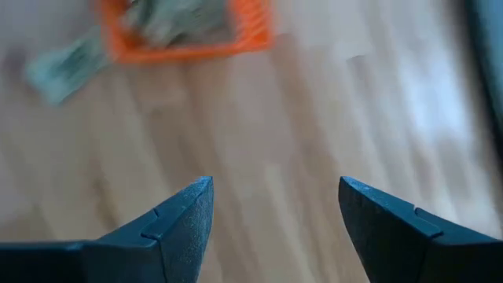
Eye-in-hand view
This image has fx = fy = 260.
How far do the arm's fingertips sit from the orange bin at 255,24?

about 14.7 cm

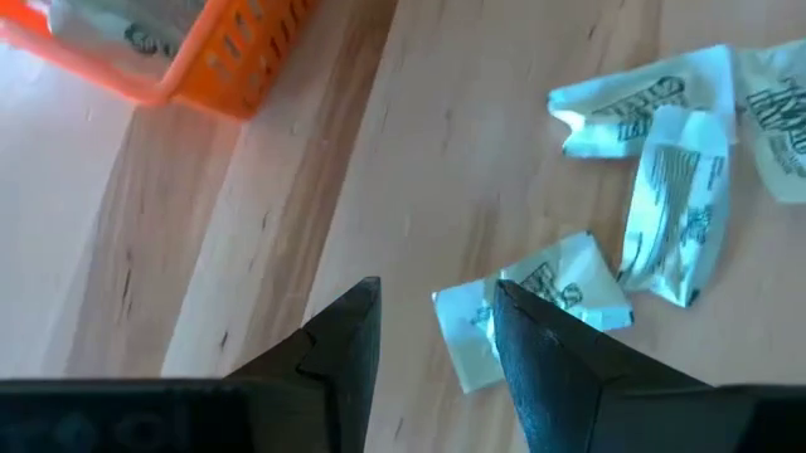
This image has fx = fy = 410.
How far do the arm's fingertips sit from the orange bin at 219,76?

about 9.0 cm

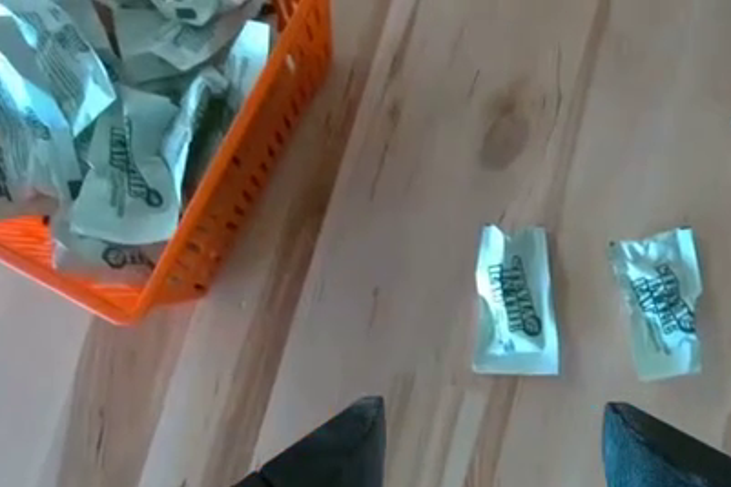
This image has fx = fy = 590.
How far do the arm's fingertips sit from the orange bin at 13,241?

about 20.5 cm

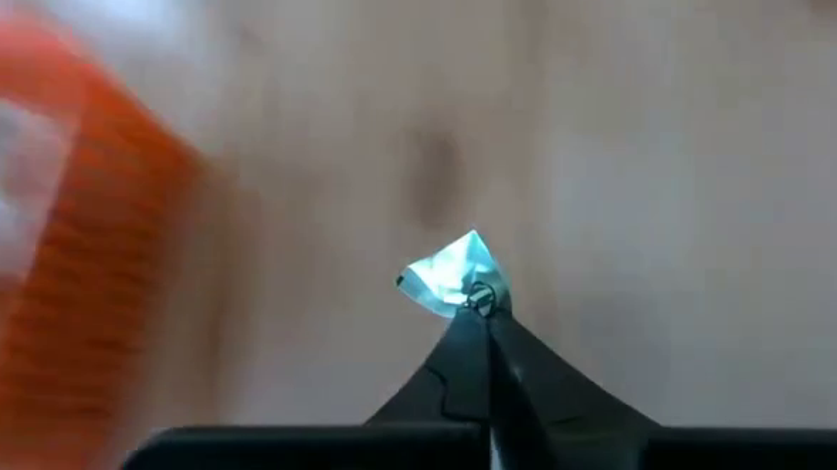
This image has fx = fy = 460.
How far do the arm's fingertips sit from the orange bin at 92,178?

about 11.4 cm

